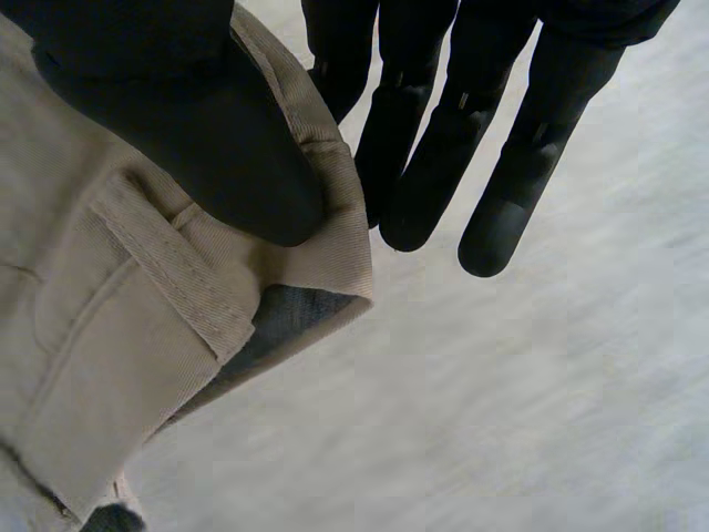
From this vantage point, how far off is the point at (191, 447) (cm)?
Roughly 46 cm.

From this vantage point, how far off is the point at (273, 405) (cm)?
Roughly 48 cm.

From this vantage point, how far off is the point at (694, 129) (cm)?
Roughly 64 cm.

